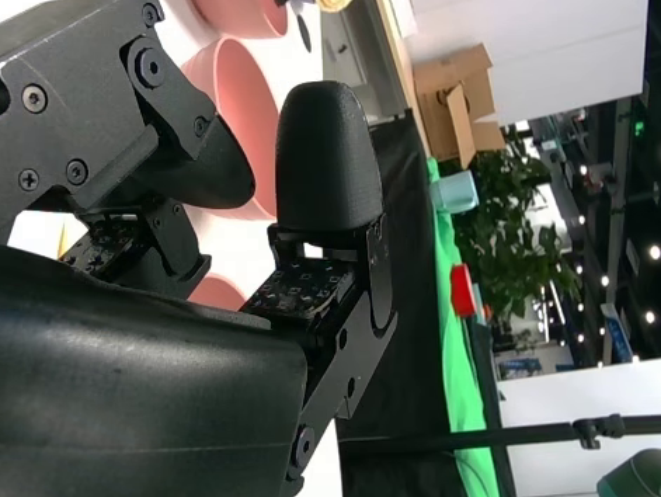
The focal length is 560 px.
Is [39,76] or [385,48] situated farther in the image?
[385,48]

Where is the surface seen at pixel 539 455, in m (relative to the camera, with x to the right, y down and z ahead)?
(0.702, 0.695, 1.900)

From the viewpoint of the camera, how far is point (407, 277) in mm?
1093

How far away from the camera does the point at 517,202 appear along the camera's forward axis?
163.81 inches

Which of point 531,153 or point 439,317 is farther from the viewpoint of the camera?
point 531,153

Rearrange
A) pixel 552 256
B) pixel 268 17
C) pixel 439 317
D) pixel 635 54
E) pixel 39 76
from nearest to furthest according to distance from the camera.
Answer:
1. pixel 39 76
2. pixel 268 17
3. pixel 439 317
4. pixel 635 54
5. pixel 552 256

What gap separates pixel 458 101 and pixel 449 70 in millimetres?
148

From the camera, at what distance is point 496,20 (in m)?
2.253

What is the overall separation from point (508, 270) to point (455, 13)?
201.3 cm

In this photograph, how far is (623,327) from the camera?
15.558 ft

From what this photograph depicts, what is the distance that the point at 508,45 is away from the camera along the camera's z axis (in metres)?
2.341

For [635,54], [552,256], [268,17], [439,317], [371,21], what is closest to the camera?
[268,17]

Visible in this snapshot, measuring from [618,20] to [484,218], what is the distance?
1872 millimetres

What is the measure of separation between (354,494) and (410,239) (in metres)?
0.480

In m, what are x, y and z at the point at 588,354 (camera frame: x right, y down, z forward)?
(2.144, 0.878, 4.668)

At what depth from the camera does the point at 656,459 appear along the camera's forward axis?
1395 millimetres

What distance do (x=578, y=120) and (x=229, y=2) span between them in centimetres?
460.7

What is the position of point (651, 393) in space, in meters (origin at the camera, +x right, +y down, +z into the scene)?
(1.092, 0.493, 1.914)

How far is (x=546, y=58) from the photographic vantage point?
2.396 m

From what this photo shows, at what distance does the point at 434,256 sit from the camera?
1.097 meters

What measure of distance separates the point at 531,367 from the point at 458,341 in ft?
11.735

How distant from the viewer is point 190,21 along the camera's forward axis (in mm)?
438

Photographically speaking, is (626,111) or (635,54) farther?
(626,111)
